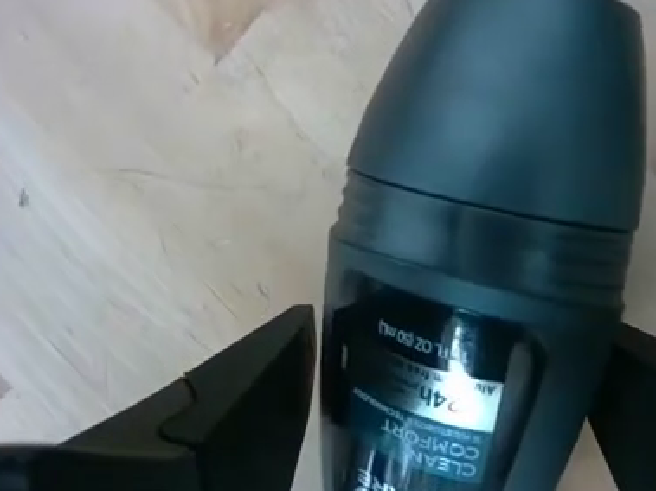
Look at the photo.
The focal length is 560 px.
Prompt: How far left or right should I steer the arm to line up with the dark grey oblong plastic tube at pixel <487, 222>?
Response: right by 0.2 cm

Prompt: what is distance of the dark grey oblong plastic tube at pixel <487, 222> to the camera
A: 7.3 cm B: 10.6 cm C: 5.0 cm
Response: A: 7.3 cm

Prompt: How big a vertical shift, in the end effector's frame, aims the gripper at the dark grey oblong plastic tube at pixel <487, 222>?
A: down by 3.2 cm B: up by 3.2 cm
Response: B: up by 3.2 cm

